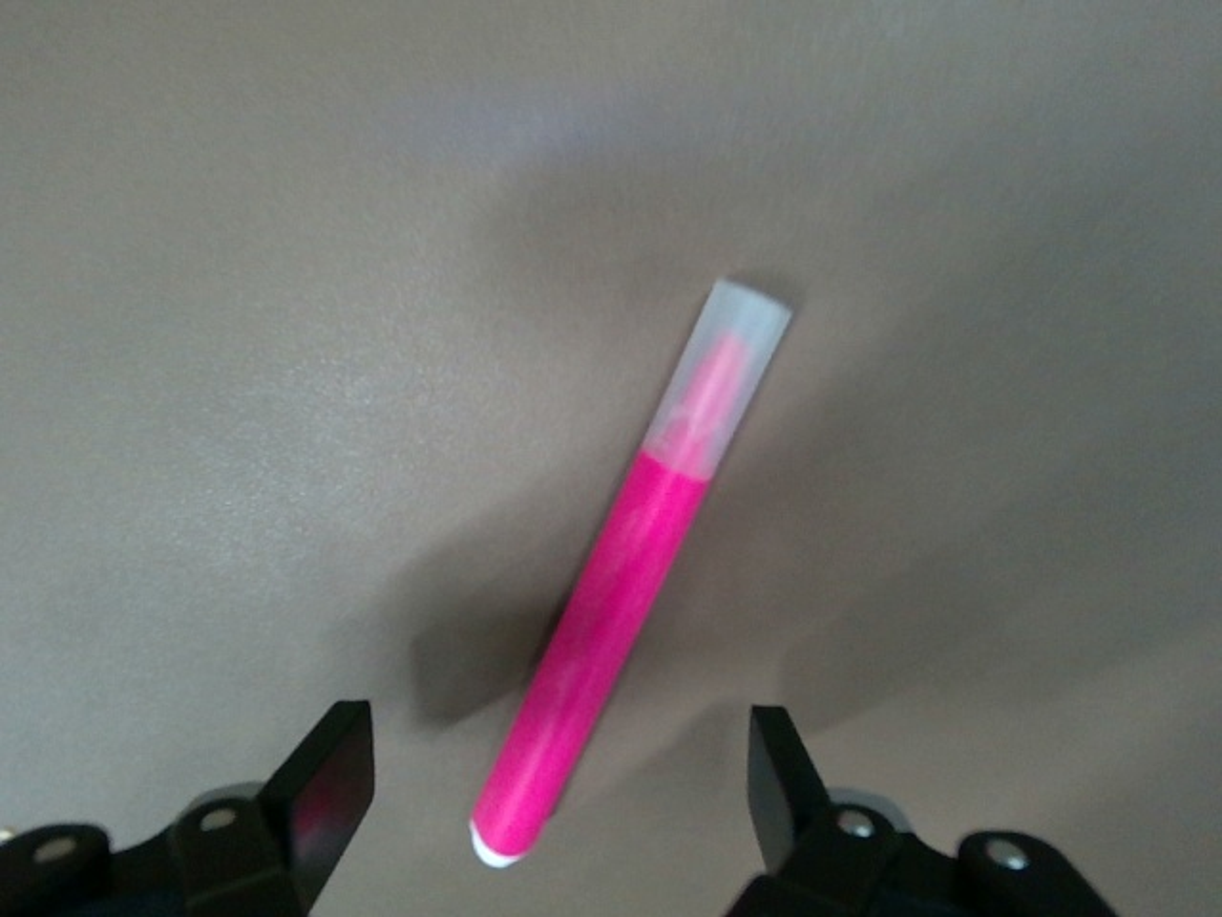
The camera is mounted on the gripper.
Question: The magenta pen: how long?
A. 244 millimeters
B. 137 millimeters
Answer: B

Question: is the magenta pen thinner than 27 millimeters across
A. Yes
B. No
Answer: A

